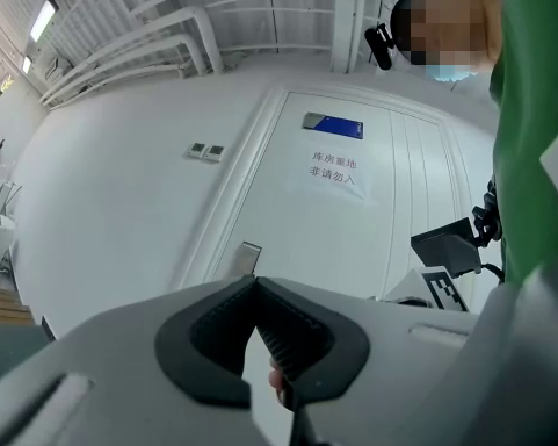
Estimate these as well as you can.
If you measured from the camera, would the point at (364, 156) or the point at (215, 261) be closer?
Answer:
point at (215, 261)
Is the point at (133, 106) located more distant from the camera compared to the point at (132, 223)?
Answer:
Yep
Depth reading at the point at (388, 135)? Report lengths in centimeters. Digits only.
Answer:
66.9
